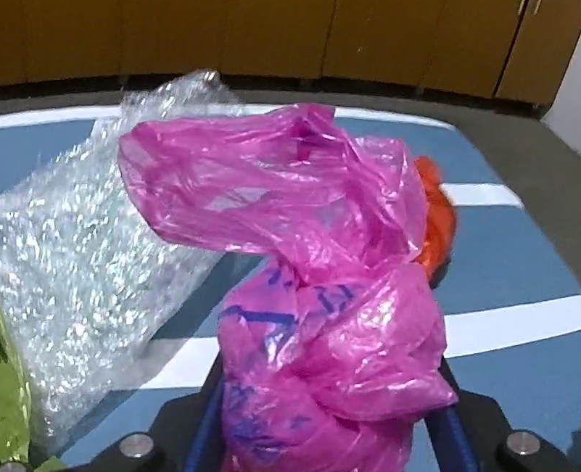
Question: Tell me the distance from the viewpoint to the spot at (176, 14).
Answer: about 1.356 meters

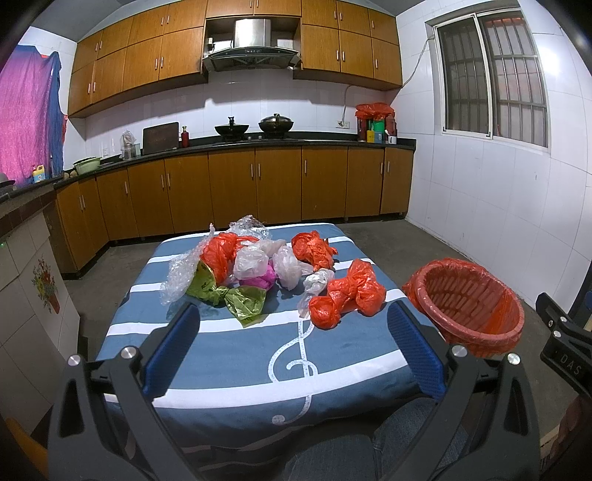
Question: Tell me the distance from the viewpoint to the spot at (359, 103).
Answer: about 2.139 meters

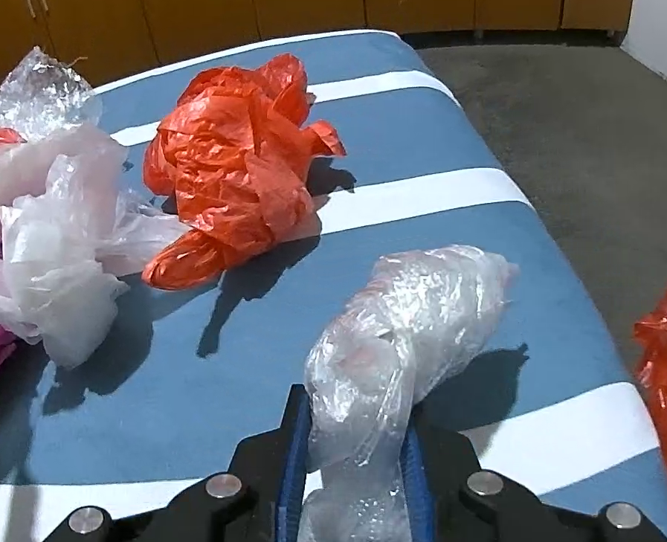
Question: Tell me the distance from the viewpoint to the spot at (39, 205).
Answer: about 0.143 meters

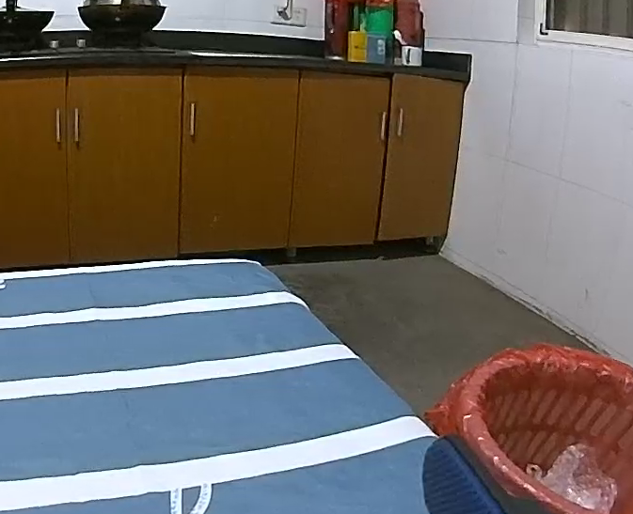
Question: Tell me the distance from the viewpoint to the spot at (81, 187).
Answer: about 1.736 meters

